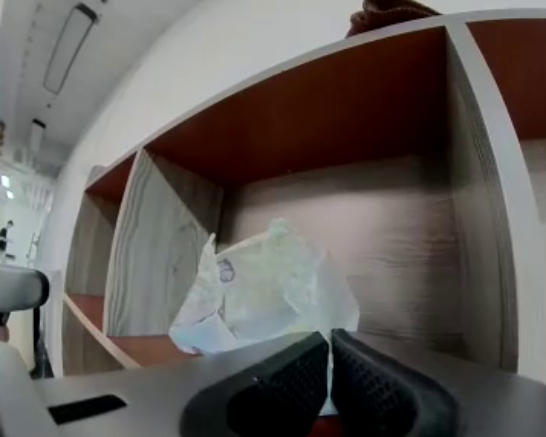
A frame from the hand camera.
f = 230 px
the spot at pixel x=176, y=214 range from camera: 29.0 cm
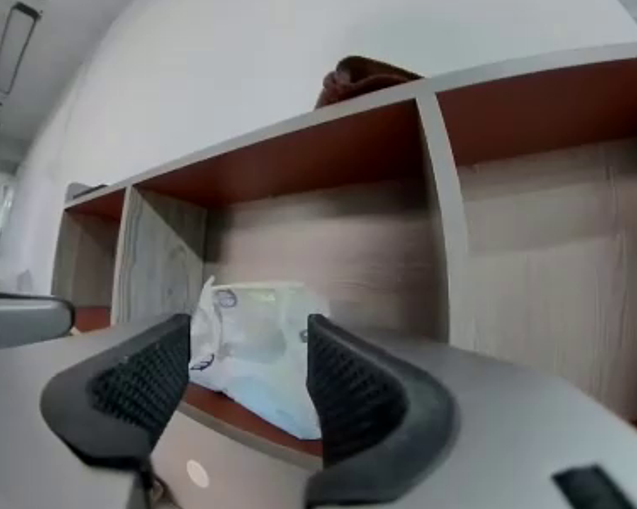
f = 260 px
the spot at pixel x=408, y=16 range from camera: 27.2 cm
